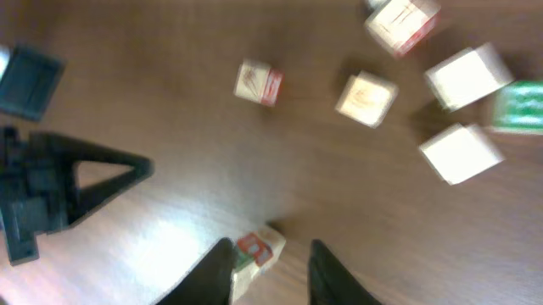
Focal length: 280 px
### How far left/right must the TCP travel to sit in line with the cube at x=461, y=153, in centimeters? Round it. Return JSON. Use signs: + is right.
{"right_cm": 13}

### Going 20 centimetres along the direction the fingers point: short of the cube at x=461, y=153 still? Return JSON.
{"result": false}

